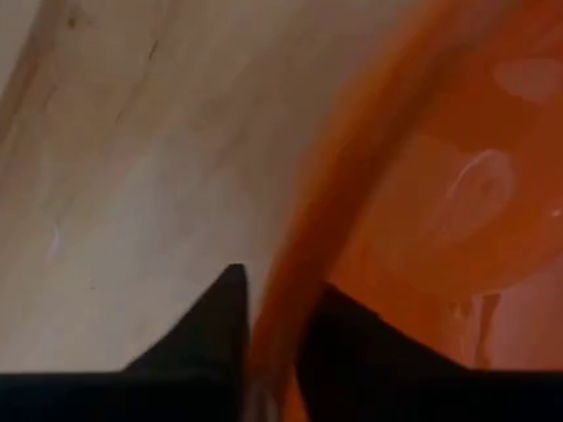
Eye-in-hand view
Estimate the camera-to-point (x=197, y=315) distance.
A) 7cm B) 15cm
A
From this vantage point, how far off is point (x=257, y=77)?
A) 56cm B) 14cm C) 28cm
B
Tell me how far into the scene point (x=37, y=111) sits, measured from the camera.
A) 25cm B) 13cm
B
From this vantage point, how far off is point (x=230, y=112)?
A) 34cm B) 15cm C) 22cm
B
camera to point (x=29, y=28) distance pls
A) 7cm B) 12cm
B
